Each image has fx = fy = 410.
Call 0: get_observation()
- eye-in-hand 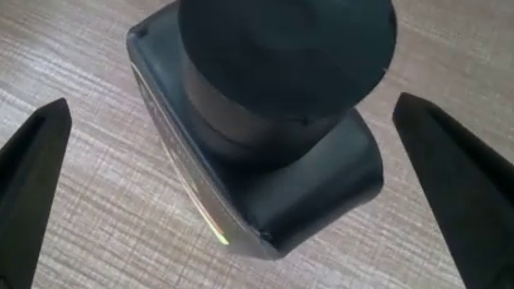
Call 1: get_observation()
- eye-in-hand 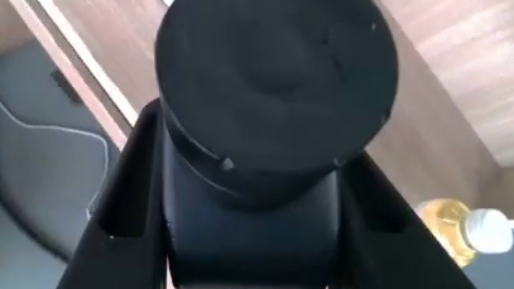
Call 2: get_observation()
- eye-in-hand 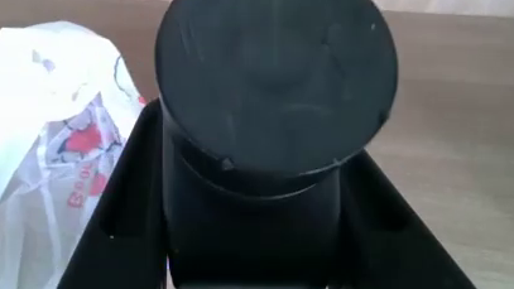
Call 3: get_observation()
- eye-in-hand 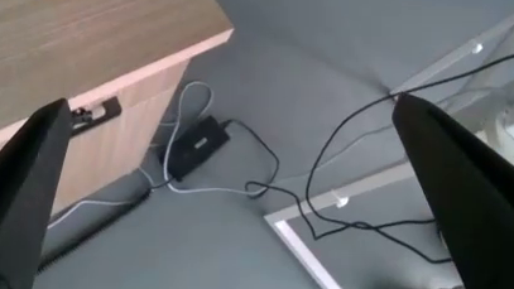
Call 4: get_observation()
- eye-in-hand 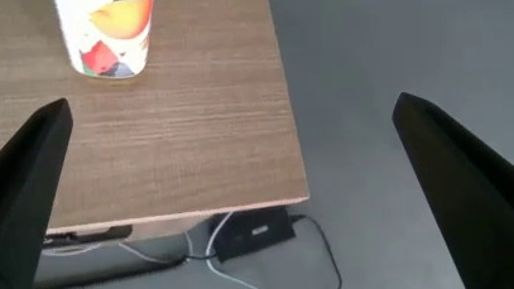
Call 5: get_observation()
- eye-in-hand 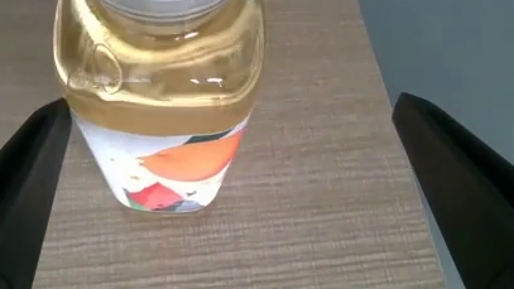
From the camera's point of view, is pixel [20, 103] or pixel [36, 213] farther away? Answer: Pixel [20, 103]
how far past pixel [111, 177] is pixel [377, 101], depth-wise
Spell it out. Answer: Thirteen centimetres
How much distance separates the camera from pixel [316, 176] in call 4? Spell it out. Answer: One hundred twenty-five centimetres
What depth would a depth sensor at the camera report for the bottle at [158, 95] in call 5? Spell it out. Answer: Eleven centimetres
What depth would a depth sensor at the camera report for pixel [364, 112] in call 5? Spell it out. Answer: Twenty-nine centimetres
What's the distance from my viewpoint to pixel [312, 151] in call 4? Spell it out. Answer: One hundred twenty-eight centimetres
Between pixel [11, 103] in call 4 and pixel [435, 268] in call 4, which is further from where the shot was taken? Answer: Pixel [435, 268] in call 4
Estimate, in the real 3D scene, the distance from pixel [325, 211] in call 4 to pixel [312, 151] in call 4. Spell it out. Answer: Eighteen centimetres
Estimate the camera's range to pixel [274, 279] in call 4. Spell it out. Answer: One hundred eleven centimetres
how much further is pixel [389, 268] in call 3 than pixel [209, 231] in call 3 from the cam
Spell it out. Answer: Twenty centimetres
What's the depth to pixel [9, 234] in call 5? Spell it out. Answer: Seven centimetres
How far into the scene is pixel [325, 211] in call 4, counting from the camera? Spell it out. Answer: One hundred twenty-three centimetres
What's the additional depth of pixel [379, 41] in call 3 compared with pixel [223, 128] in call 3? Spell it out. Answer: Forty-six centimetres
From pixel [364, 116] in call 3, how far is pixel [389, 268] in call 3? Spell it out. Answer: Fifty-five centimetres
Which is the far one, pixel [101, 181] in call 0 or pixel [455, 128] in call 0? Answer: Pixel [101, 181] in call 0
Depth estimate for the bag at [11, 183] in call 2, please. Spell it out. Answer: Forty-two centimetres
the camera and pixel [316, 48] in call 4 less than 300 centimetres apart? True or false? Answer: True
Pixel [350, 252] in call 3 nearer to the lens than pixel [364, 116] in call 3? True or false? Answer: True
